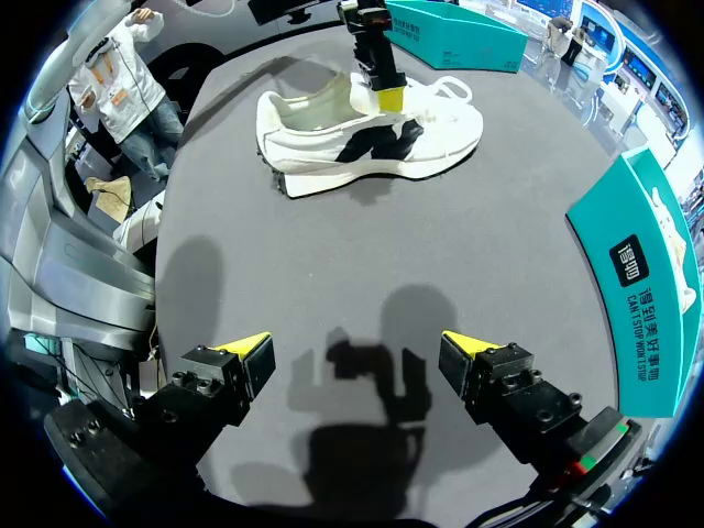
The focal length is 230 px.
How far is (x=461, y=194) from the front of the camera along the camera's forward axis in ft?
0.853

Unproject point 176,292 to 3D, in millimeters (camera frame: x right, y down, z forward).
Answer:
(-251, 53, 250)

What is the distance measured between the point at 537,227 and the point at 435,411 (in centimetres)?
25.0

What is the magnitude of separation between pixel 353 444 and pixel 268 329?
0.491 ft

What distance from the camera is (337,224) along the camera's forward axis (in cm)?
26.0

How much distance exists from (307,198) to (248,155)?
0.153 m

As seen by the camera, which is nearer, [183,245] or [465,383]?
[465,383]

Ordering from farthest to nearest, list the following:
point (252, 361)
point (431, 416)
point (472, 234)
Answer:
point (472, 234)
point (431, 416)
point (252, 361)

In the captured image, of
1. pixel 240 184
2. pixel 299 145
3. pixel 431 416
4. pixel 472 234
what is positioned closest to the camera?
pixel 431 416

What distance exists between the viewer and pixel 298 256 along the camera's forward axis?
0.822ft

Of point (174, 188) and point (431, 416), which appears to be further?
point (174, 188)

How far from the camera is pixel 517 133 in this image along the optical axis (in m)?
0.295

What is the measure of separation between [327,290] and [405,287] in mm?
79

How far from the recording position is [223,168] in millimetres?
321

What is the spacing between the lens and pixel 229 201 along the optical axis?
11.50 inches

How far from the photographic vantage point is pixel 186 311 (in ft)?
0.781

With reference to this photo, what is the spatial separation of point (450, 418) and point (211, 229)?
368 mm

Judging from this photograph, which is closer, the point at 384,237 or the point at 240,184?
the point at 384,237

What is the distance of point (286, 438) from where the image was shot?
17.7 cm

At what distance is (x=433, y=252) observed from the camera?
9.34 inches

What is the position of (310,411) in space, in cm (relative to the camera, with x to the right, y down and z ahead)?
(-4.6, 15.7, 18.9)

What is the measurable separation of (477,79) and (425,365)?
0.571m

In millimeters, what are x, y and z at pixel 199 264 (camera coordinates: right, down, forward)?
(-211, 15, 261)
